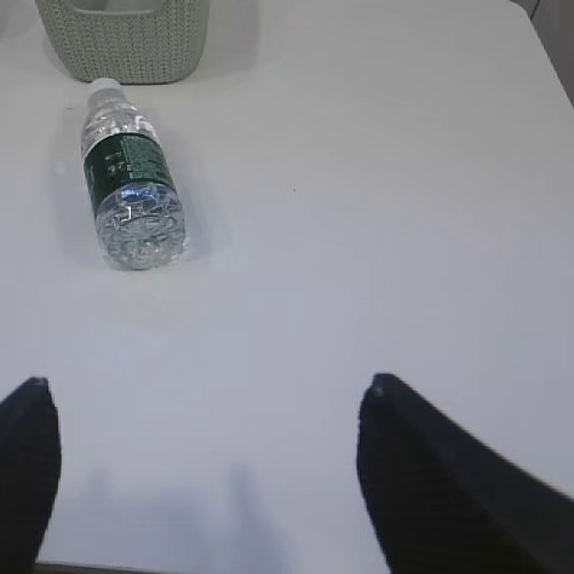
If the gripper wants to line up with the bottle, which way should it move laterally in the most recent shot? left
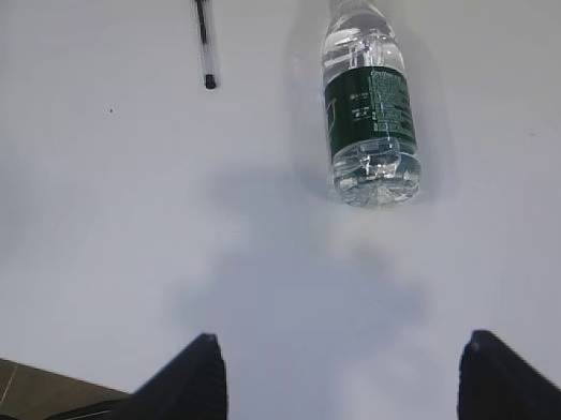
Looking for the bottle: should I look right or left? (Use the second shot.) right
